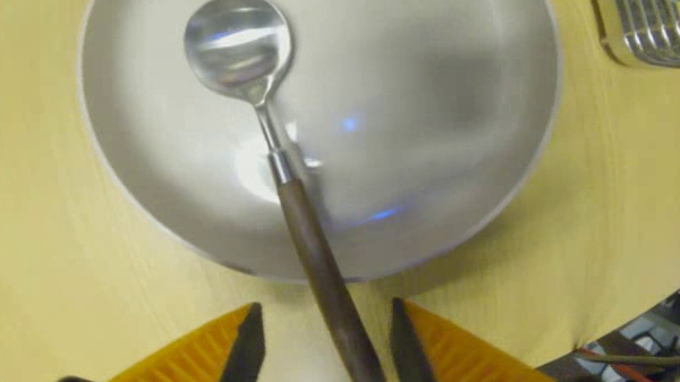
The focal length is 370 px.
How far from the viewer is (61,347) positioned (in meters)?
0.176

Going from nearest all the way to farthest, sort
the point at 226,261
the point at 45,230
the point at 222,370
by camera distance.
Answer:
the point at 222,370 → the point at 226,261 → the point at 45,230

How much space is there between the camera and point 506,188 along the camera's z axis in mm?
141

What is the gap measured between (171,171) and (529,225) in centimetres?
17.2

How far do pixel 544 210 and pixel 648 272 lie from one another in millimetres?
119

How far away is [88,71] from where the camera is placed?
0.120 m

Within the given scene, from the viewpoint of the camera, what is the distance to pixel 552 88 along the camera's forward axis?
132 mm

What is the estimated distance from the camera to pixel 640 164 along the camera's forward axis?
0.171 m

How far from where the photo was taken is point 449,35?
146 millimetres

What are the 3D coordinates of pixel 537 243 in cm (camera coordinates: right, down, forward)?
(10.4, 3.3, 17.4)

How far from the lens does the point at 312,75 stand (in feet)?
0.487

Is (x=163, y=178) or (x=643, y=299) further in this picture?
(x=643, y=299)

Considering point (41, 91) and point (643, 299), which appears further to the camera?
point (643, 299)

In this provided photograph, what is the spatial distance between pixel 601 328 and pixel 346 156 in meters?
0.216

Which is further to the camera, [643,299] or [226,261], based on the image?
[643,299]

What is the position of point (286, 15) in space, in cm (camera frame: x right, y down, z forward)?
(-2.3, -8.6, 14.1)

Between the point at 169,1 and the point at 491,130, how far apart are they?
0.157 metres

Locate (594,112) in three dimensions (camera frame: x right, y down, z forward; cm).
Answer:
(13.9, -4.7, 16.4)

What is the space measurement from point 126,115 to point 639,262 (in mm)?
304

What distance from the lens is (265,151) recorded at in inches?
5.96

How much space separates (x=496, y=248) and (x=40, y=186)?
24.6cm

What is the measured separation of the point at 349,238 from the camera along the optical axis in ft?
0.510

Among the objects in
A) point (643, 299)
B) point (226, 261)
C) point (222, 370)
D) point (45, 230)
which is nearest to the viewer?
point (222, 370)
